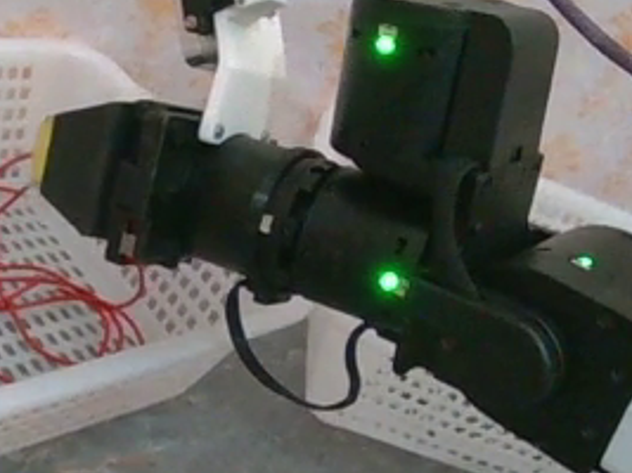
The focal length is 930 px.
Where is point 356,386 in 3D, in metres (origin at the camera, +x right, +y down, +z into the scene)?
(0.021, 0.082, 0.513)

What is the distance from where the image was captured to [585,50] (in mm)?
734

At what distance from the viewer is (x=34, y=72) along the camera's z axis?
23.13 inches

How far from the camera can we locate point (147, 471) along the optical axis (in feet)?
1.626

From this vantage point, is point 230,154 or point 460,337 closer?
point 460,337

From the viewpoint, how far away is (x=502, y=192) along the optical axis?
1.104ft

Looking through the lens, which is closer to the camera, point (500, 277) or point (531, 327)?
point (531, 327)

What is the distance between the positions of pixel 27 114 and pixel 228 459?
0.261 metres

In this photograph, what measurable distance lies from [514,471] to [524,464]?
1.3 centimetres

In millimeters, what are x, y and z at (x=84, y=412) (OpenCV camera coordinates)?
(-117, 90, 459)

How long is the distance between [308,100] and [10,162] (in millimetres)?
220

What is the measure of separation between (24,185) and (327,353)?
0.244m

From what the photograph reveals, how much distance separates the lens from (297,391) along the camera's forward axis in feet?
1.959

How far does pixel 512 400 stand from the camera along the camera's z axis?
1.002ft

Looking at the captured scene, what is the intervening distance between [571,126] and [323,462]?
1.211ft

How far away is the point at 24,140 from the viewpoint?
0.607 m

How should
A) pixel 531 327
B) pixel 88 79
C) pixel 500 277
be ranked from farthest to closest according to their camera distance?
pixel 88 79, pixel 500 277, pixel 531 327

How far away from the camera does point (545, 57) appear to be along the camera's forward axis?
33.1 cm

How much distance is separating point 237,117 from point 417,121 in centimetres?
8.6

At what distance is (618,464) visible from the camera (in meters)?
0.301

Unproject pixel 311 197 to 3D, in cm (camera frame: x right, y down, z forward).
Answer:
(-0.3, -1.5, 36.2)

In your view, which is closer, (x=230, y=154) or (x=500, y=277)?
(x=500, y=277)

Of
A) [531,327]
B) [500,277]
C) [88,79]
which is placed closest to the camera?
[531,327]
